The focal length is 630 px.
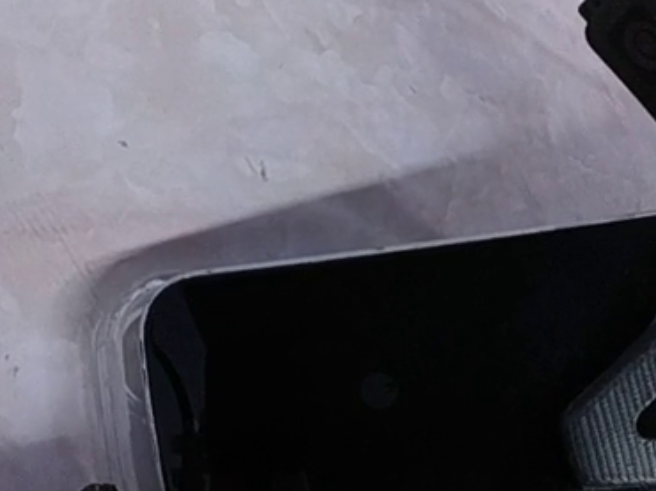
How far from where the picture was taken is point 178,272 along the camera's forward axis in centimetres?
13.6

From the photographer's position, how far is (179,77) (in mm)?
155

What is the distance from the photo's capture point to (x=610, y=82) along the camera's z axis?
0.314m

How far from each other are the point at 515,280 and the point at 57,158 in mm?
101

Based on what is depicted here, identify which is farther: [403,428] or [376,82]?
[376,82]

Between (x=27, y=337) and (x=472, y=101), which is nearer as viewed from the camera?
(x=27, y=337)

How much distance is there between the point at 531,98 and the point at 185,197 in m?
0.169

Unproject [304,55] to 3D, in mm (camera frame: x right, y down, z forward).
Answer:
(-8, -57, 184)

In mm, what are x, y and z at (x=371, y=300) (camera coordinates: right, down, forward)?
(8, 10, 117)

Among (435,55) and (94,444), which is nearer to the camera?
(94,444)

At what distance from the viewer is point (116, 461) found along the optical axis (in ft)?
0.371

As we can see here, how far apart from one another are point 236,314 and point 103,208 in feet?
0.138

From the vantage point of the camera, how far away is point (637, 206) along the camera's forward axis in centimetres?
27.4

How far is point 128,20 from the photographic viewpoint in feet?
0.499

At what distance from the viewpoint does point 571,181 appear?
0.245 m

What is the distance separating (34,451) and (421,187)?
0.434 feet

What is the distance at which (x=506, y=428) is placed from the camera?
0.372 ft

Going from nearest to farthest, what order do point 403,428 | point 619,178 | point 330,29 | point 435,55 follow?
point 403,428 < point 330,29 < point 435,55 < point 619,178

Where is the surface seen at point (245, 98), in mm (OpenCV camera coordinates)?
(-22, -39, 165)

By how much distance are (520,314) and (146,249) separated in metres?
0.080

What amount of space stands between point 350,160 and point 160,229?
6.3 cm

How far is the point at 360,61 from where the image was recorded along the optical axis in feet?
0.646

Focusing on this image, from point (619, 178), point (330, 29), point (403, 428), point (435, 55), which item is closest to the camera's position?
point (403, 428)
